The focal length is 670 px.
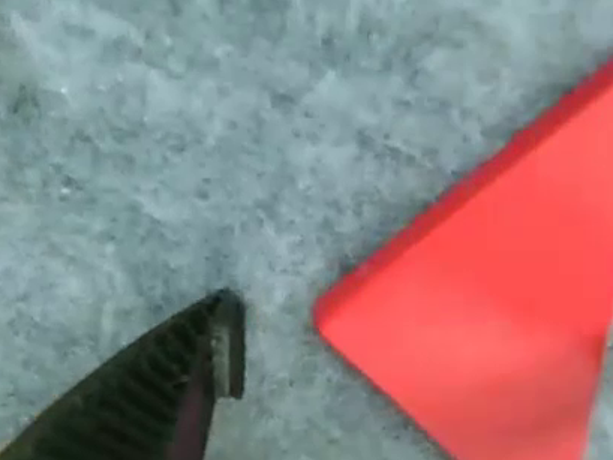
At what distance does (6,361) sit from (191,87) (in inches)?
2.48

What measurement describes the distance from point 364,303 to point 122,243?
1.67 inches

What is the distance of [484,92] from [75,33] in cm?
6.4

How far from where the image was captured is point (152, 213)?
0.372 feet

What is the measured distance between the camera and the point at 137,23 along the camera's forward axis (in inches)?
3.97

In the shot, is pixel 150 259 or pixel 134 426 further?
pixel 150 259

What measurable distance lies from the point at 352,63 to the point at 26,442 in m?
0.069

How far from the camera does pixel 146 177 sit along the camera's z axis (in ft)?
0.364

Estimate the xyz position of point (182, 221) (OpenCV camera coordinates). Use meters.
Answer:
(-0.021, -0.002, 0.114)

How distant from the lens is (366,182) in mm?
111

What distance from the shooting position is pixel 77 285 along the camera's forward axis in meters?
0.119

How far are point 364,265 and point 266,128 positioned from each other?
0.093 feet

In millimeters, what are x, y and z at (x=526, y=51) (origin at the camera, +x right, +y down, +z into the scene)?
(34, -27, 103)

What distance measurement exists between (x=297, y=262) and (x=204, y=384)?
0.025 metres

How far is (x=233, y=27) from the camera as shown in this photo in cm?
10.1

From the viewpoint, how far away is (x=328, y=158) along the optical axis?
0.109 metres

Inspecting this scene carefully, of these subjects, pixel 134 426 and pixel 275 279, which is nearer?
pixel 134 426

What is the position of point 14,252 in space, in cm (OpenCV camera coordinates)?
(-5.1, 0.4, 11.7)

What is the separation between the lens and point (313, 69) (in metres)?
0.104

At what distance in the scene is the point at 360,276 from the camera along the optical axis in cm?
11.3
